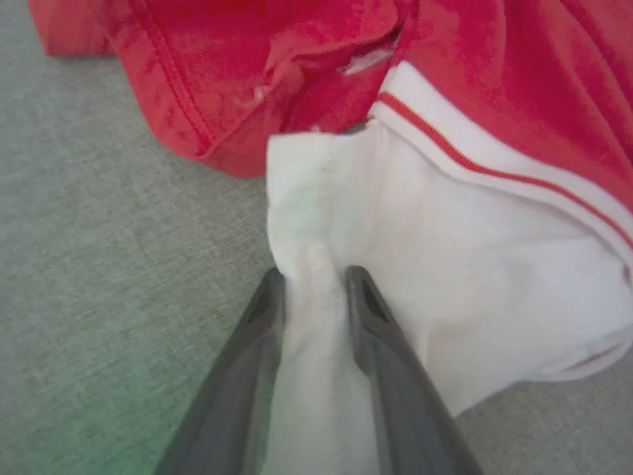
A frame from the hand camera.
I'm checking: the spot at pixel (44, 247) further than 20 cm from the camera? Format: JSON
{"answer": false}

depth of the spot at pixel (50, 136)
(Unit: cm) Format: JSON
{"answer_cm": 10.3}

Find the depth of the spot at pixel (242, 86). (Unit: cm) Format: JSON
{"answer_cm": 11.4}

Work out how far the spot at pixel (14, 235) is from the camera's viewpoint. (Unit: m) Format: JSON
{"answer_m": 0.092}

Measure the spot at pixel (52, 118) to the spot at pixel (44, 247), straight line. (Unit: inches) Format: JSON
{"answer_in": 1.7}

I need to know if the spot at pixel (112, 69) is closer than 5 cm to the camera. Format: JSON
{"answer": false}

